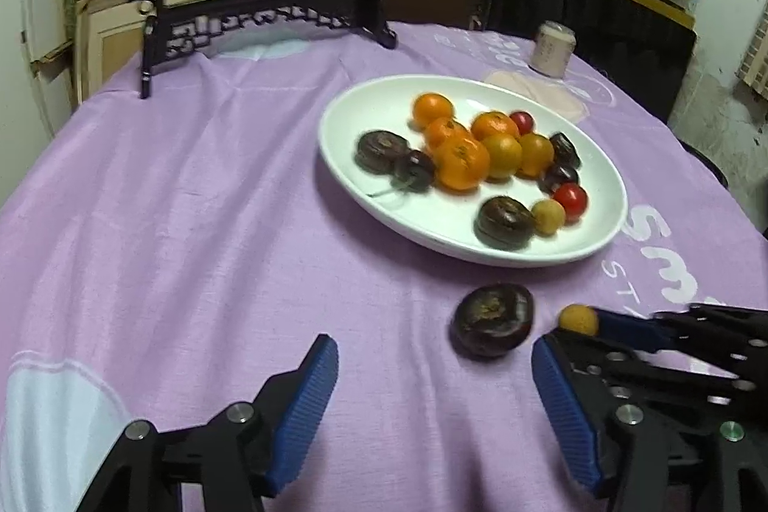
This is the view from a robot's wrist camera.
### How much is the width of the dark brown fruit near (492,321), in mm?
42mm

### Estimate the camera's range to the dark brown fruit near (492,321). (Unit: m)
0.184m

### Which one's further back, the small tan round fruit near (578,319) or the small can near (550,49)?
The small can

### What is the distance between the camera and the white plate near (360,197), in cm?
21.3cm

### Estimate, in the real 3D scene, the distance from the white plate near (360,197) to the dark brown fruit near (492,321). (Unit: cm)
10.2cm

